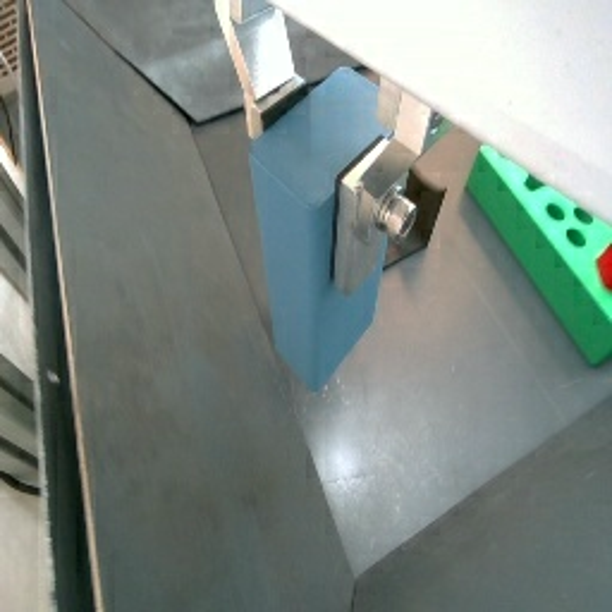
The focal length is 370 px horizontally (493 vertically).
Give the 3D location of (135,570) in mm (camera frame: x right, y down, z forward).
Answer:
(-91, 110, 204)

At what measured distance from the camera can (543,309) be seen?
1.425 feet

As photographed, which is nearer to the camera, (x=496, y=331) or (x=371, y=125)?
(x=371, y=125)

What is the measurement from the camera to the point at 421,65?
0.214 feet

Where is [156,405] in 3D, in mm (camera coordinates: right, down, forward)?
(-103, 54, 268)

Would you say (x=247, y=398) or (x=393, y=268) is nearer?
(x=247, y=398)

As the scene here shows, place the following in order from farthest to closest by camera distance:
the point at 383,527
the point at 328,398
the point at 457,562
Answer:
the point at 328,398, the point at 383,527, the point at 457,562

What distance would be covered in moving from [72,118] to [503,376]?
1.613 feet

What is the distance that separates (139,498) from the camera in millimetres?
226

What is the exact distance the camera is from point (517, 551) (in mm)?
281

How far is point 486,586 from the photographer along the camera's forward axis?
0.268 metres

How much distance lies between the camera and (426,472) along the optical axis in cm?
35.9

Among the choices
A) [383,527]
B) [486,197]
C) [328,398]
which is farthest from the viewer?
[486,197]

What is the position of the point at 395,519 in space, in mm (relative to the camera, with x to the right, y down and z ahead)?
(89, 148, 342)

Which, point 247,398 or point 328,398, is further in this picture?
point 328,398

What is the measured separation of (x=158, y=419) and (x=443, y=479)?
0.263 meters

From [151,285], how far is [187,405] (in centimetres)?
9.3

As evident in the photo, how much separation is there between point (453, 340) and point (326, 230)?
1.137ft

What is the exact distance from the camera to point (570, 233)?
1.393 ft

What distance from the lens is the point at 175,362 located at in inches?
11.85

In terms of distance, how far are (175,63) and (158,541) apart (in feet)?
1.656

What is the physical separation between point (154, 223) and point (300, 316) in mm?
276

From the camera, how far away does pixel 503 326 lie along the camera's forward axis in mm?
425
